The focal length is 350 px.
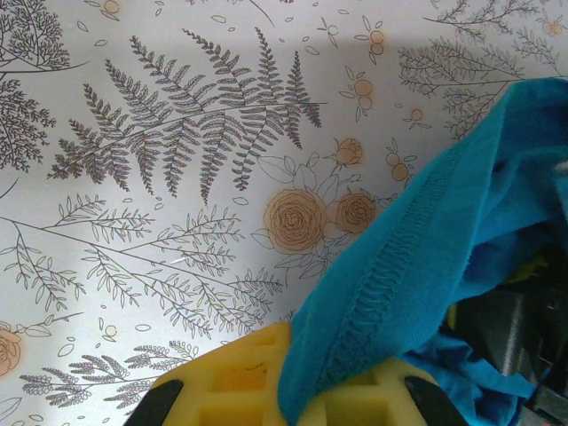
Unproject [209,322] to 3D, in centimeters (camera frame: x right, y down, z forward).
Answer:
(-4.5, 6.4, 20.1)

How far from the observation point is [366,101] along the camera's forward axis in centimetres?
22.8

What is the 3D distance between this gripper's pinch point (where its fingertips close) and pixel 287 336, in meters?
0.014

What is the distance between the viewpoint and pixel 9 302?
0.578ft

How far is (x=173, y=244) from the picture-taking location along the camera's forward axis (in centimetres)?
19.7

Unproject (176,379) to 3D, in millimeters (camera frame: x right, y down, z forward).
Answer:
(-21, 31, 64)

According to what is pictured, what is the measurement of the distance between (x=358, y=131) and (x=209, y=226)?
11.3 cm

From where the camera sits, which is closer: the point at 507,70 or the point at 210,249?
the point at 210,249

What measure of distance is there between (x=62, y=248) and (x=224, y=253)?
8.6 cm

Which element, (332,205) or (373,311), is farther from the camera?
(332,205)

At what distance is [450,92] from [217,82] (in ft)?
0.535

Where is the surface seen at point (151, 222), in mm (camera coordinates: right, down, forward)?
(-76, 5, 194)

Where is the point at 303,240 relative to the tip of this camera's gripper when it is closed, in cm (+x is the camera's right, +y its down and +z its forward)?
(0.8, -1.7, 12.2)

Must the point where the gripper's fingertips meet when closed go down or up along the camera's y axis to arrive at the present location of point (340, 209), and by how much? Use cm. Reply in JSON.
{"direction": "up", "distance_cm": 3.7}

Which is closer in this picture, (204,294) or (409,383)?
(409,383)

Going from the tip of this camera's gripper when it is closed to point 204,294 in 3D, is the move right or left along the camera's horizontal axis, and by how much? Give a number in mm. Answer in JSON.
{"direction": "left", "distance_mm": 50}

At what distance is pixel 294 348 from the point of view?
75mm

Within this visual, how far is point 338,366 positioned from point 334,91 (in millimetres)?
188

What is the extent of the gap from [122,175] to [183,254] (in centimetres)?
5.5

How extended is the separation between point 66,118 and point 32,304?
3.94 inches

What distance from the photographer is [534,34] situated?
10.42 inches

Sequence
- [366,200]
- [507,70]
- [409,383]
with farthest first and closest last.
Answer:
1. [507,70]
2. [366,200]
3. [409,383]

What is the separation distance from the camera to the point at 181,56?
0.199m

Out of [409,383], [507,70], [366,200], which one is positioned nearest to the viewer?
[409,383]

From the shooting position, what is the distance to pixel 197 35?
202mm

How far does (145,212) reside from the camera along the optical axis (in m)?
0.193

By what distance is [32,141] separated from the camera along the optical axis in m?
0.180
